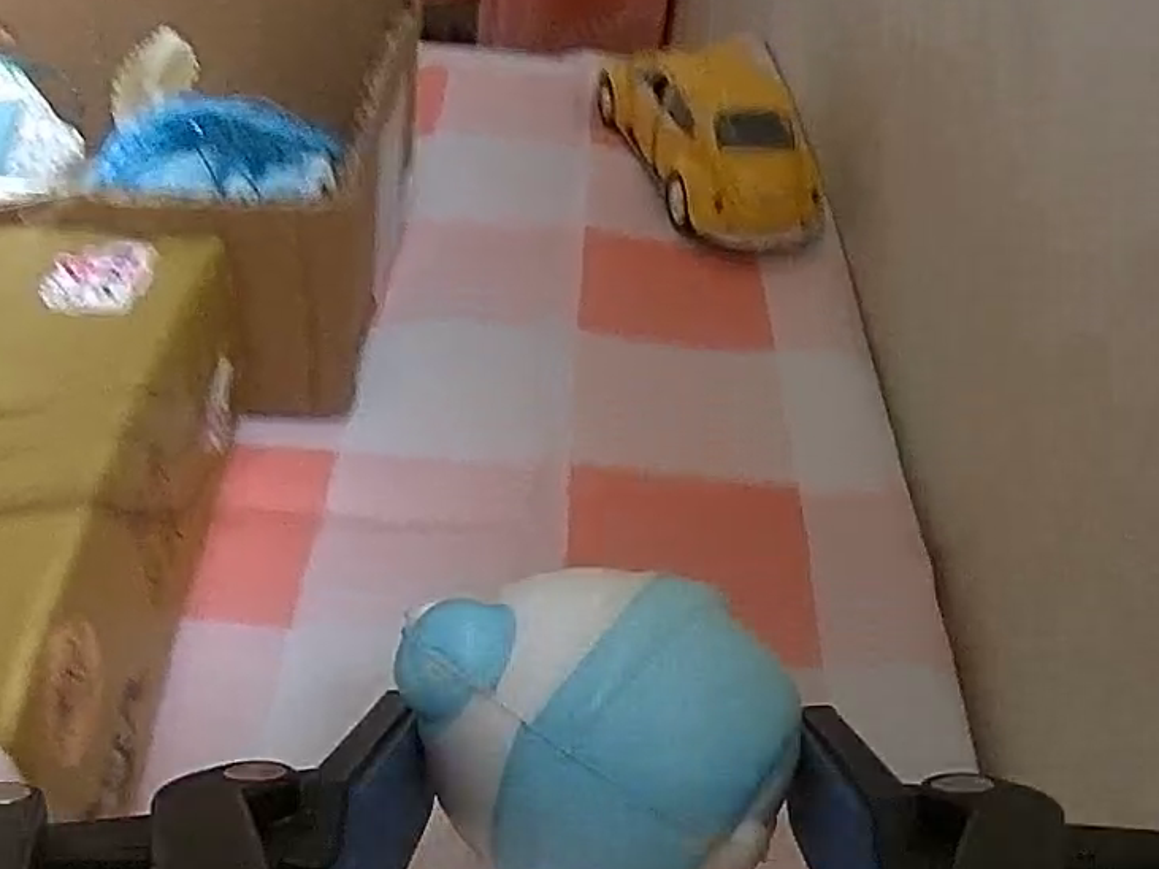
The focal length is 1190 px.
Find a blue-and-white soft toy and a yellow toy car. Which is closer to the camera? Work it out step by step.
Blue-and-white soft toy: pixel (614, 735), depth ≈ 11.9 cm
Yellow toy car: pixel (711, 126), depth ≈ 35.9 cm
Comparison: 11.9 < 35.9
Closer: blue-and-white soft toy
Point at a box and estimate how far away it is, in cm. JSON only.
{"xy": [322, 48], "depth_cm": 34.7}
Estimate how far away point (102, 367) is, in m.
0.200
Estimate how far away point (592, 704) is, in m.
0.120
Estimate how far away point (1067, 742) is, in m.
0.202
